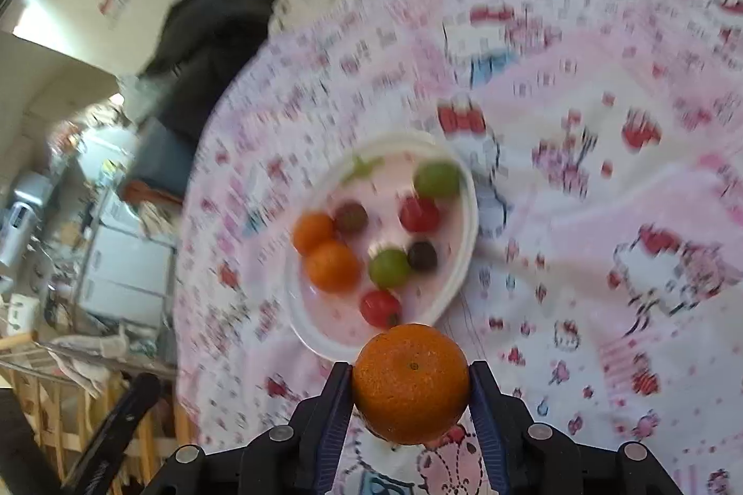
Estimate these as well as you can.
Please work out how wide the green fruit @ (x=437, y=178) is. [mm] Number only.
33
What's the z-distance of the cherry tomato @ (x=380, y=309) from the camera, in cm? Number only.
23.3
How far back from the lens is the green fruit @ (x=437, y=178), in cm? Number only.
21.8
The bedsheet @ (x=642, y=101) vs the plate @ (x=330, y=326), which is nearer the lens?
bedsheet
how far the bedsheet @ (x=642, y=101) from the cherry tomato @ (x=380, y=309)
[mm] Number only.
237
